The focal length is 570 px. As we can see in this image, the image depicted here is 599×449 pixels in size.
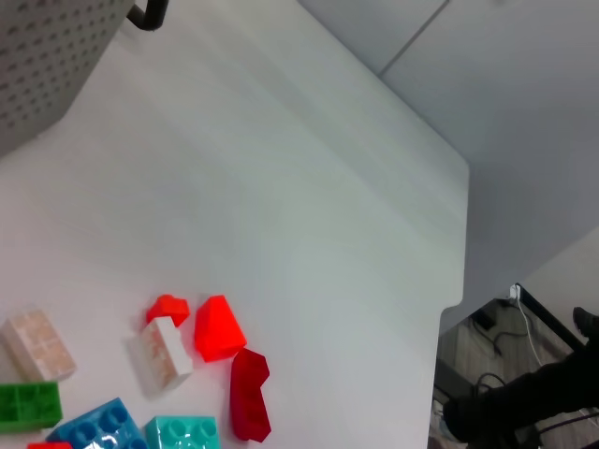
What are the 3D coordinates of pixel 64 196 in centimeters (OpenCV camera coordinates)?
(-12.3, -1.7, 30.9)

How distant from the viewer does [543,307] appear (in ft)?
8.50

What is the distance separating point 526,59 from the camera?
804 mm

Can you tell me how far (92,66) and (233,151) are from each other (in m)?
0.16

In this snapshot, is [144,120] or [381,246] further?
[381,246]

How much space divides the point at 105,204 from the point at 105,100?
0.331 ft

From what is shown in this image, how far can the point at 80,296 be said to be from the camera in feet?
0.90

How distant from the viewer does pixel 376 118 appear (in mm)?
740

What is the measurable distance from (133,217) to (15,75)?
11.3 cm

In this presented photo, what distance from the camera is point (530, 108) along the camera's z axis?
830 mm

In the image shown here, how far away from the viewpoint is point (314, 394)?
33.3cm

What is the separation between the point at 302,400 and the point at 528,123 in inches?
26.21

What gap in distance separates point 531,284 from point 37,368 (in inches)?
103.32

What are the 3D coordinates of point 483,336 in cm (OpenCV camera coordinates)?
(70.0, 39.6, 211.2)

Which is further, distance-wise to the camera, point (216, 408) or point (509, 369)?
point (509, 369)

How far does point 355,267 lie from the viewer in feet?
1.50

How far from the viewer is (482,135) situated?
0.87 m

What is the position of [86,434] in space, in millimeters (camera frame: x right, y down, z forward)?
(-80, 80, 224)

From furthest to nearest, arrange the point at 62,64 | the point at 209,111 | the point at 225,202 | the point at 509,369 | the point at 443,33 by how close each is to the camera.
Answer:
the point at 509,369
the point at 443,33
the point at 209,111
the point at 225,202
the point at 62,64

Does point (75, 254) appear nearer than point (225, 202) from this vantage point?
Yes

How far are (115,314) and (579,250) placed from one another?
99.17 inches

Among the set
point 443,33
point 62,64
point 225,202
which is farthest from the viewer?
point 443,33

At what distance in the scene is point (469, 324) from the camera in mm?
2101
